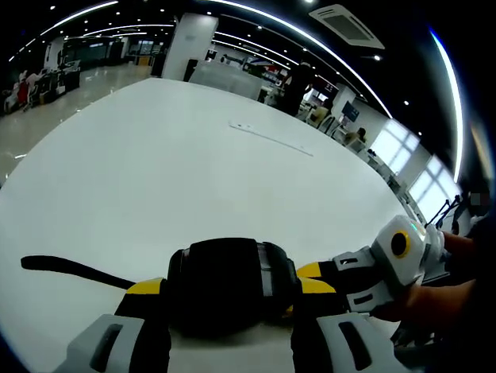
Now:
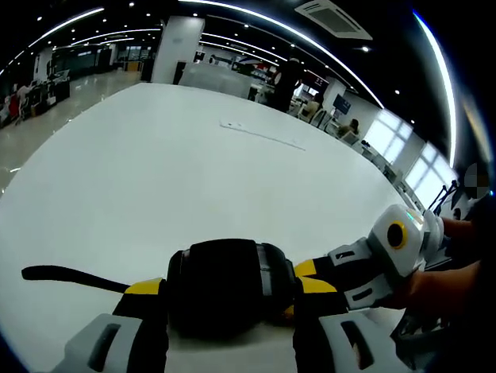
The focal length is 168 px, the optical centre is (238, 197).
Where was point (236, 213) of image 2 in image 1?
[240, 214]
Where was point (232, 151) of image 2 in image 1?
[240, 152]
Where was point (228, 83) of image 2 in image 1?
[239, 84]
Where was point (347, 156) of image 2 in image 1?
[352, 163]
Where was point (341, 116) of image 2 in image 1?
[349, 123]
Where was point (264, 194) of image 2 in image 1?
[269, 197]
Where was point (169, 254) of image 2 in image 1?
[169, 253]
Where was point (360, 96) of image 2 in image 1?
[369, 105]
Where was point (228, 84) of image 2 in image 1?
[239, 85]
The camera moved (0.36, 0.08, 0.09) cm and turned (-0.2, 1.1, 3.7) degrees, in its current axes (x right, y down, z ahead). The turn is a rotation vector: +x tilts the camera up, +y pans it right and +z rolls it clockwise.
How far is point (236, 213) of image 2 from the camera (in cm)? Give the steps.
Same point in image 1: (240, 214)
Lens distortion: small
With the camera's turn undone = (240, 214) rotated by (0.2, -1.1, -3.7) degrees = (238, 213)
Parallax in x = 238 - 236 = 2 px, too small to triangulate
Depth ~ 21.6 cm
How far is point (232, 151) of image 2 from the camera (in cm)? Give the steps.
Same point in image 1: (240, 152)
Lens distortion: small
With the camera's turn undone = (240, 152) rotated by (0.2, -1.1, -3.7) degrees = (234, 151)
Parallax in x = 234 - 232 = 2 px, too small to triangulate
Depth ~ 32.6 cm
